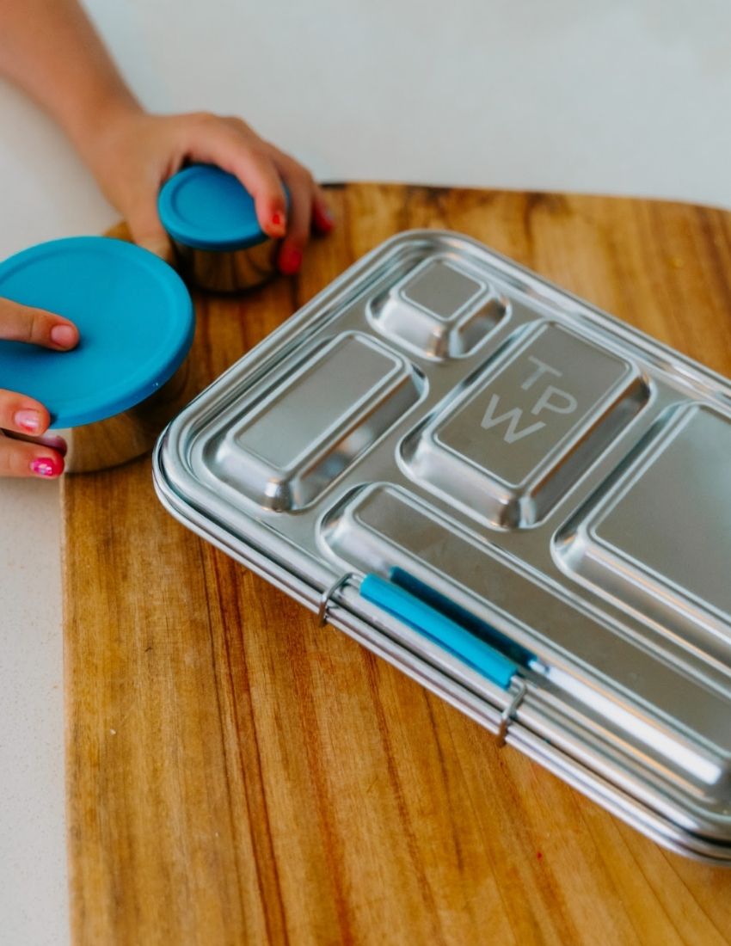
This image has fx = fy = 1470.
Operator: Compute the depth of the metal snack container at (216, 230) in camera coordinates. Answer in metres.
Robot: roughly 0.606 metres
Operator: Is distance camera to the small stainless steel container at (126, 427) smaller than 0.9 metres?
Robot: yes
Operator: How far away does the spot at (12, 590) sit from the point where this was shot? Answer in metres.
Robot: roughly 0.566 metres
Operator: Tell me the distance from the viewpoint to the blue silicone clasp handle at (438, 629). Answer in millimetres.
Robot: roughly 492 millimetres
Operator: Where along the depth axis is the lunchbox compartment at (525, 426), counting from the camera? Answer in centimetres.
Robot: roughly 54.7 centimetres
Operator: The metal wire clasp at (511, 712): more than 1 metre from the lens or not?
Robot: no
